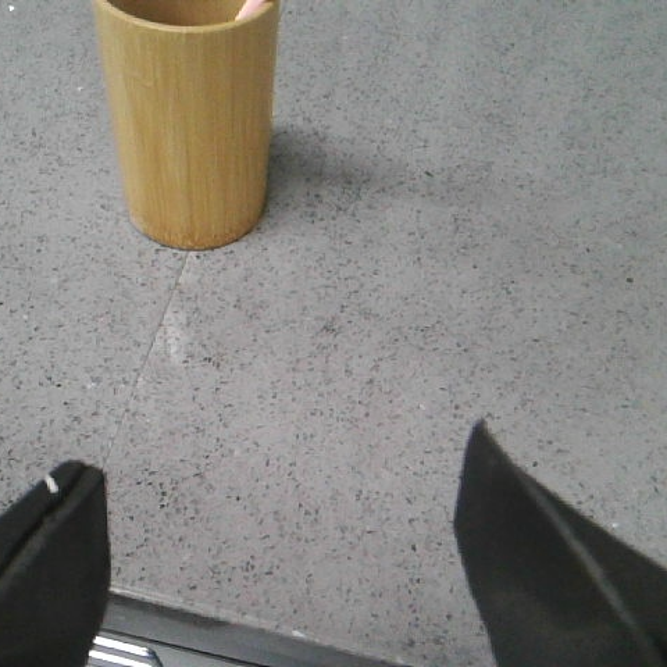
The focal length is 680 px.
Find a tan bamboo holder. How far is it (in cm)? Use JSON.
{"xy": [188, 70], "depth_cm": 28.3}
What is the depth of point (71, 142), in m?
0.422
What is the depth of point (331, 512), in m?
0.291
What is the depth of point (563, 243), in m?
0.388
